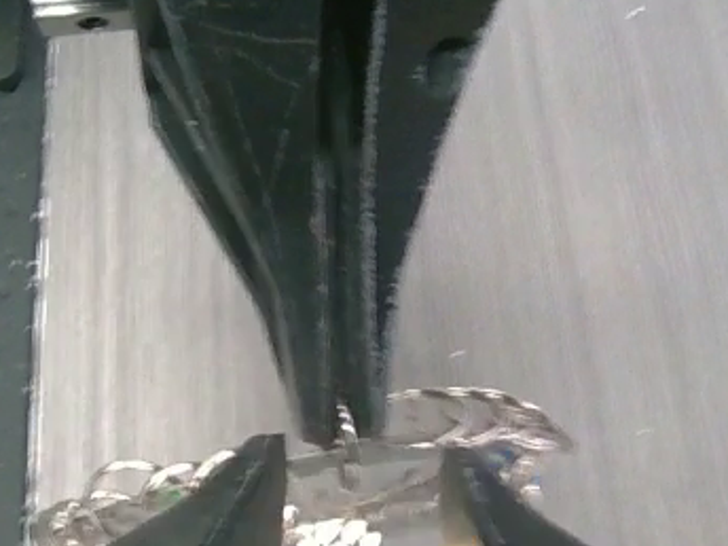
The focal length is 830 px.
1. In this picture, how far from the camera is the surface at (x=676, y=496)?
33.1 cm from the camera.
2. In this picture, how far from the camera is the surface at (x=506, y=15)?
42.0 cm from the camera.
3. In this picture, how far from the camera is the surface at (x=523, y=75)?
40.7 cm from the camera.
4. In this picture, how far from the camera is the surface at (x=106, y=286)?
34.9 cm from the camera.
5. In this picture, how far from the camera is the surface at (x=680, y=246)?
37.7 cm from the camera.
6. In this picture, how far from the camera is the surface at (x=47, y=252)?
35.3 cm from the camera.
